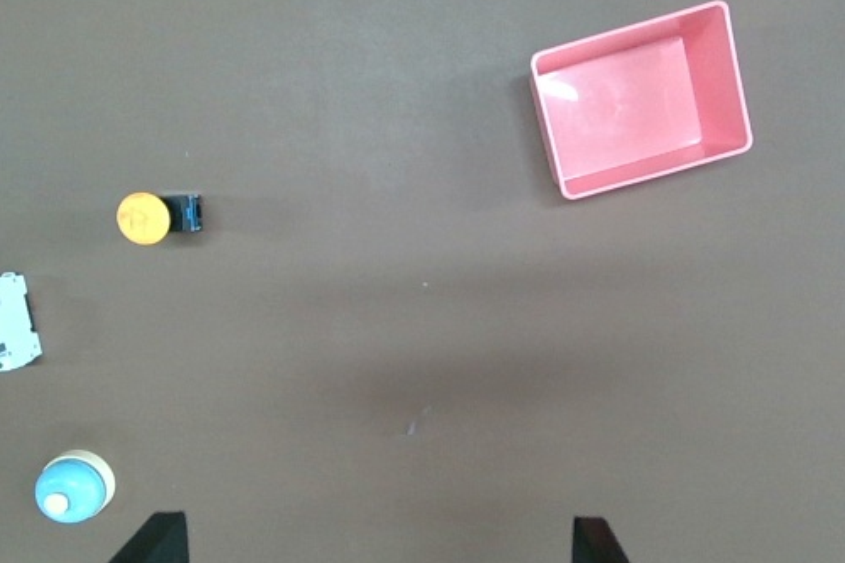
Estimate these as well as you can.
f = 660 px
If this photo were rotated 360 degrees, which side would the yellow button near (142, 212) be on, left or right?
left
If this photo were placed immediately to the left of another photo, would the yellow button near (142, 212) be closer to the join than to this photo's outer edge?
no
With pixel x increasing to the right, is the image centre's x minus the pink bin near (641, 102)'s x-coordinate negative or positive?
negative
